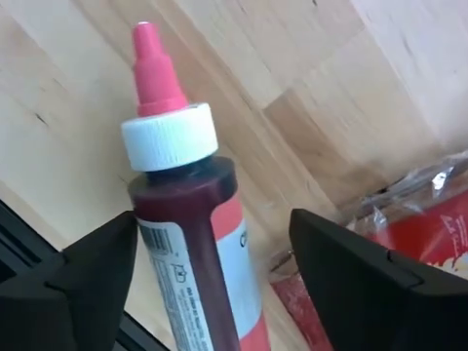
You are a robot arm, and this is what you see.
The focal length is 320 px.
Camera view: the squeeze bottle at x=188, y=243 left or right of the gripper? Tell me briefly.
Answer:
Relative to the gripper, the squeeze bottle at x=188, y=243 is on the left.
the red snack bag at x=427, y=224 less than 3 cm from the end effector fingertips
Answer:
nope
